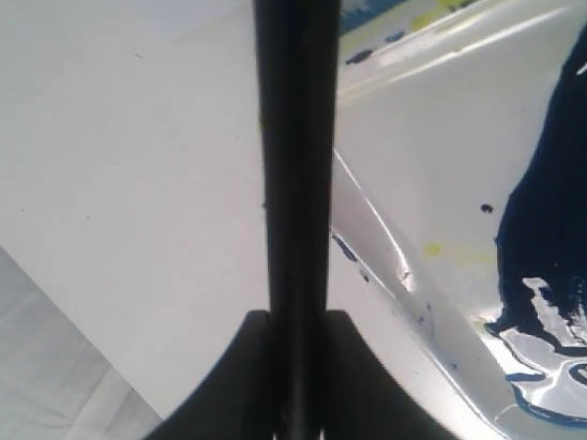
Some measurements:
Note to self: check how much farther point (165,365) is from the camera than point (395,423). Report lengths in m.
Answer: 0.397 m.
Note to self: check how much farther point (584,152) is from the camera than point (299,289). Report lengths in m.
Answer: 0.030 m.
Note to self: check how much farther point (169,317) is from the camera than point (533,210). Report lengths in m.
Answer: 0.224 m.
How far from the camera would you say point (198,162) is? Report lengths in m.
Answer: 0.207 m.
